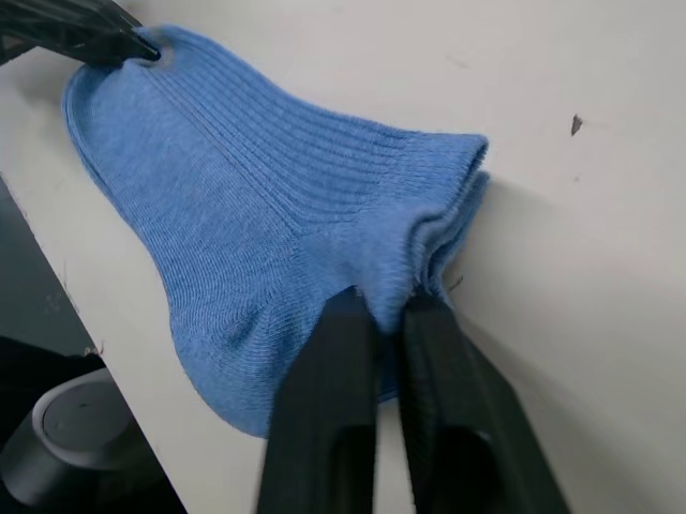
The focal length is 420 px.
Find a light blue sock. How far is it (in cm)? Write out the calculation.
Pixel: (268, 202)
Edge pixels: (189, 377), (291, 96)
Size in pixels = √((291 − 189)² + (377 − 96)²) = 299 px
Real size ≈ 10.5 cm
Depth = focal length × real size ÷ size in pixels = 420 × 10.5 ÷ 299 = 14.7 cm
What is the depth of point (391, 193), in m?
0.11
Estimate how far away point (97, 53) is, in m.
0.20
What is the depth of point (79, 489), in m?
0.26
